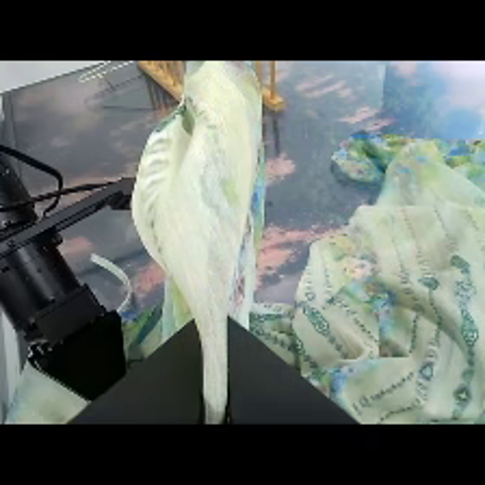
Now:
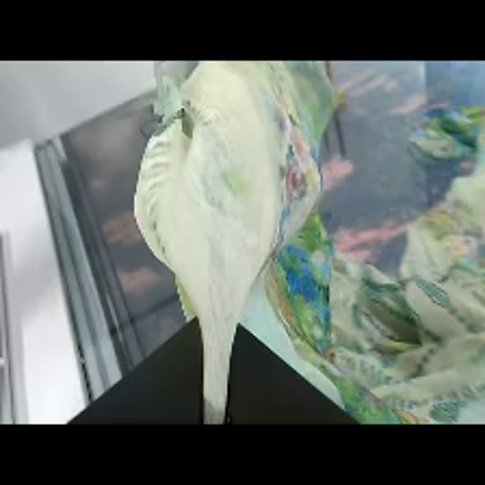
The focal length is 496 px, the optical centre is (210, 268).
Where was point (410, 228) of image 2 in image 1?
[313, 248]
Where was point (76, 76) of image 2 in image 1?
out of view
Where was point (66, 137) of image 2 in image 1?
[7, 97]
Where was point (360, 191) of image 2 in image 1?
[279, 202]
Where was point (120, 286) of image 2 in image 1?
hidden
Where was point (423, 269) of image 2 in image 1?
[319, 288]
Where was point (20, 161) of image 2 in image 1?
out of view
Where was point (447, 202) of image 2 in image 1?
[349, 226]
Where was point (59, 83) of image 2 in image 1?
out of view
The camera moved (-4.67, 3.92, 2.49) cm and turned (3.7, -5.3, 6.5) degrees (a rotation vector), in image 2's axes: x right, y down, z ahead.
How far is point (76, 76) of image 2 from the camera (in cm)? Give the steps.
Match in image 1: out of view, so can't triangulate
Estimated depth ≈ 103.0 cm
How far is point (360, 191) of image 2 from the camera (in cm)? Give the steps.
Match in image 1: (279, 202)
Lens distortion: small
Corrected for the turn = (279, 202) rotated by (-3.7, 5.3, -6.5) degrees = (320, 223)
Parallax in x = 320 − 360 = -40 px
Pixels from centre = 320 − 210 = 110 px
Depth = (focal length × move right − pixels from centre × move ahead) / parallax = (496 × (-4.67) − 110 × 2.49) / (-40) = (-2316.32 − 273.9) / (-40) = -2590.22 / (-40) = 64.8 cm
